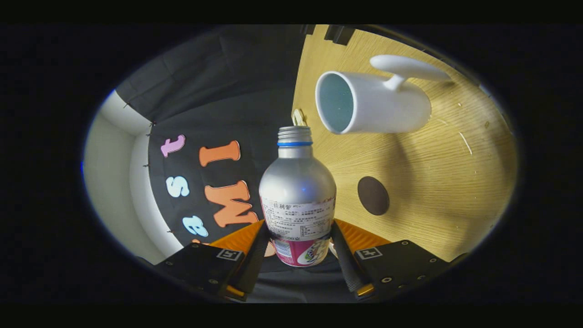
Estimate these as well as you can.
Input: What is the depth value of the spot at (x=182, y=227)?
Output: 69.2 centimetres
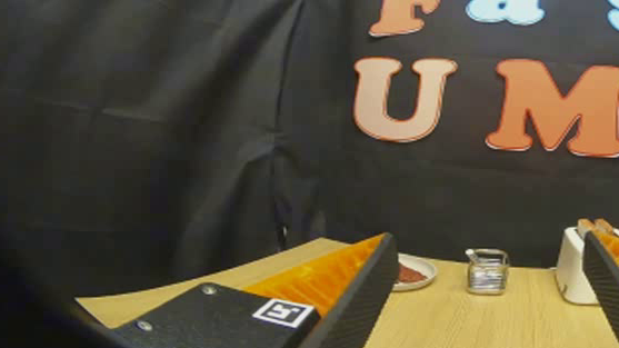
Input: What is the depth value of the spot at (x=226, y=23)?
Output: 92.5 centimetres
